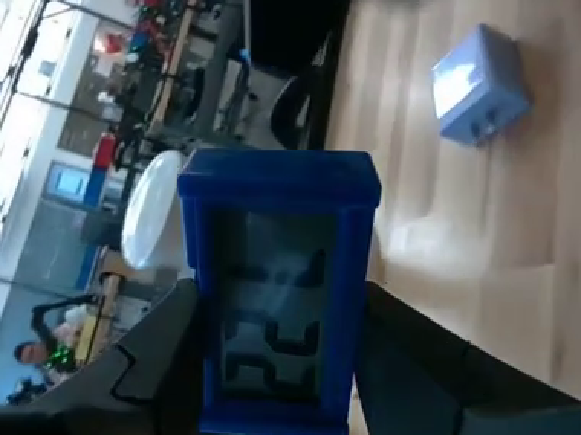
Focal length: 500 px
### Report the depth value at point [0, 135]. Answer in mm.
roughly 3469 millimetres

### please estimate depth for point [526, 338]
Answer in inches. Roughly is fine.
roughly 10 inches

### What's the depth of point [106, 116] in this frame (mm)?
roughly 3580 millimetres

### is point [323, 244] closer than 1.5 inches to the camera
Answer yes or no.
no

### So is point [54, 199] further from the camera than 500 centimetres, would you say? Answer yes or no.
no

